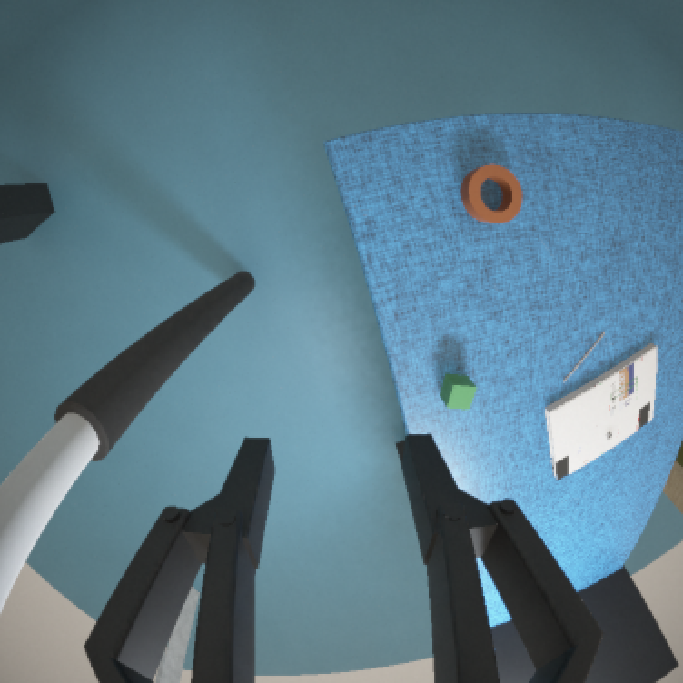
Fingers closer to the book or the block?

The block.

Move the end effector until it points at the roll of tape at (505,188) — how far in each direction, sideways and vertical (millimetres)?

150 millimetres right / 108 millimetres up.

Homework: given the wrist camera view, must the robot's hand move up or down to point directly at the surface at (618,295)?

Up.

